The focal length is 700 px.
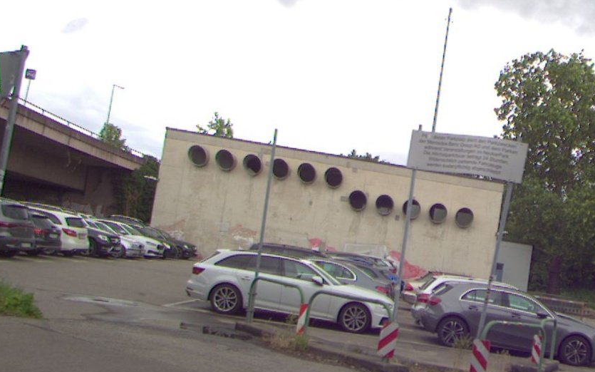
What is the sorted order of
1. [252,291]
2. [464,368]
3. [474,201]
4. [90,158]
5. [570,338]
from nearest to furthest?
[464,368], [252,291], [570,338], [474,201], [90,158]

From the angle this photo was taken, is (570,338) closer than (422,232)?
Yes

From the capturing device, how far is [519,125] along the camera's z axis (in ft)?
162

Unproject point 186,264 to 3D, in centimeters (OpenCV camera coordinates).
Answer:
(-476, 340, 3286)

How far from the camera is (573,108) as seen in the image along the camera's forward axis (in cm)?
4765

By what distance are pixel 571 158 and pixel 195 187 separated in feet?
85.4

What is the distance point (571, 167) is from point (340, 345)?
1877 inches

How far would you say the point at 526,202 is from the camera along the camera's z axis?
1857 inches

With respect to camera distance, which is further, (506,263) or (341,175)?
(506,263)

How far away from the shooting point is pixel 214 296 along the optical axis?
15761 millimetres

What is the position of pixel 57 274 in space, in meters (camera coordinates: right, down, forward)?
(-6.03, 2.23, 19.85)

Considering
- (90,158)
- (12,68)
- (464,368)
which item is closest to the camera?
(12,68)

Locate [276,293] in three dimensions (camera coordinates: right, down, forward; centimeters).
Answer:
(-43, 225, 1555)

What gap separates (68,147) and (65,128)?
82.2 inches

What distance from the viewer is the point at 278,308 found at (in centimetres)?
1554

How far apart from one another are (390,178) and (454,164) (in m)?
29.5

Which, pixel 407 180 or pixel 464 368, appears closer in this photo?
pixel 464 368

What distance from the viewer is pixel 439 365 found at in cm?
1173

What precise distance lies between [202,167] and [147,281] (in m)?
20.2

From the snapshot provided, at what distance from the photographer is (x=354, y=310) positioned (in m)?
15.6

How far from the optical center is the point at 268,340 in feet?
38.9

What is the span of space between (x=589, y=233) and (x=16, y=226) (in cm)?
3400

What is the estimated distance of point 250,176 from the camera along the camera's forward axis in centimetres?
4078
